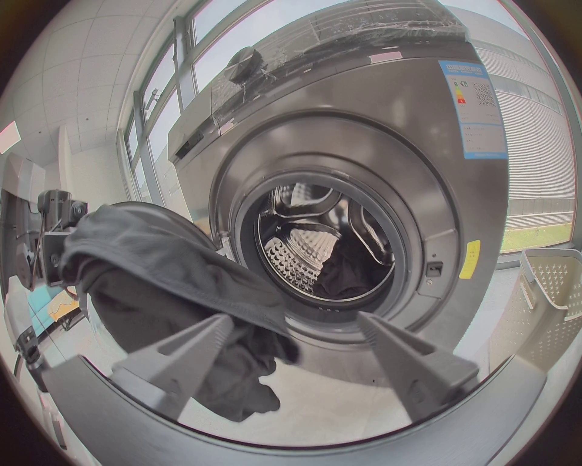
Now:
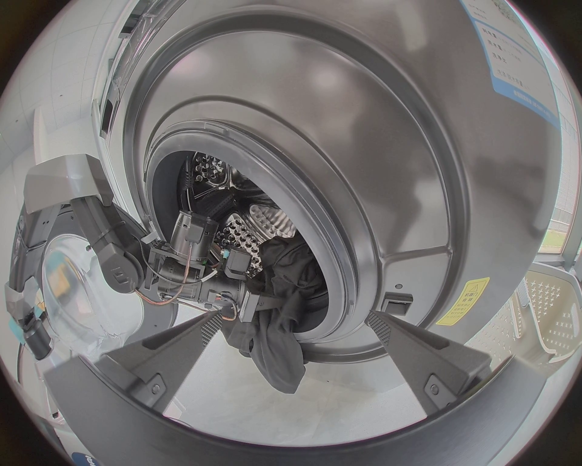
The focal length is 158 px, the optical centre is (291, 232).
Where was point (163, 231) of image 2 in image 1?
[240, 246]
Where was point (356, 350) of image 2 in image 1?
[408, 326]
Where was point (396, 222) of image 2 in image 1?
[428, 219]
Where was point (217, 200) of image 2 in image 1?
[265, 225]
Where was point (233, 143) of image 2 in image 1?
[349, 183]
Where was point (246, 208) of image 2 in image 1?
[287, 232]
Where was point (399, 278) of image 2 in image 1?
[433, 250]
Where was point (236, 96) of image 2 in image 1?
[354, 159]
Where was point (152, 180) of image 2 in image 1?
[252, 201]
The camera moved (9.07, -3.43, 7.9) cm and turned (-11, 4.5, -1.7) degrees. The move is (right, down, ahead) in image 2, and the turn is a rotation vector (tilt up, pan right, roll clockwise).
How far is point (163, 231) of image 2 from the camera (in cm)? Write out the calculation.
Same point in image 1: (240, 246)
Lens distortion: too large to triangulate
Depth by eye ~ 22.5 cm
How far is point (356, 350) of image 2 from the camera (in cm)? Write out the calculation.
Same point in image 1: (408, 326)
Lens distortion: too large to triangulate
Depth by eye ~ 16.7 cm
